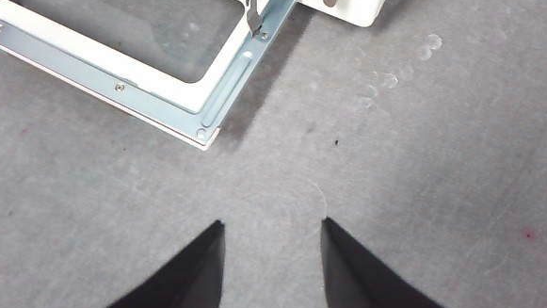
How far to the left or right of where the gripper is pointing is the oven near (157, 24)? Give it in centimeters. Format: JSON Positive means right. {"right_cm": -10.7}
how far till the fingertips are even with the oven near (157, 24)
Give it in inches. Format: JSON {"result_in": 12.0}
